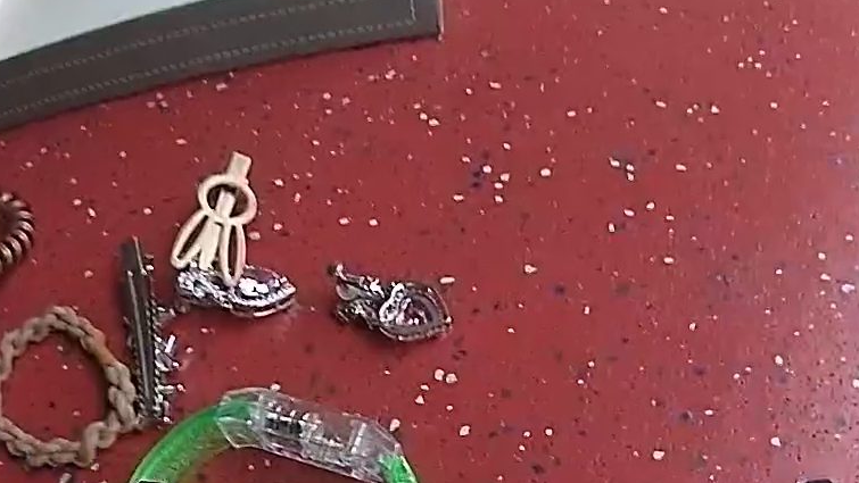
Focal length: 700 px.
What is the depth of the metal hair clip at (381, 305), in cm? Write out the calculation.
Actual size ≈ 3.2 cm
Endpoints: (336, 296), (450, 319)
Size in the image = √((450 − 336)² + (319 − 296)²) = 116 px
Distance = focal length × actual size ÷ size in the image = 700 × 3.2 ÷ 116 = 19.3 cm
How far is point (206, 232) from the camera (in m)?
0.192
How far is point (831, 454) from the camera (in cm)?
15.7
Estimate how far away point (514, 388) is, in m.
0.175
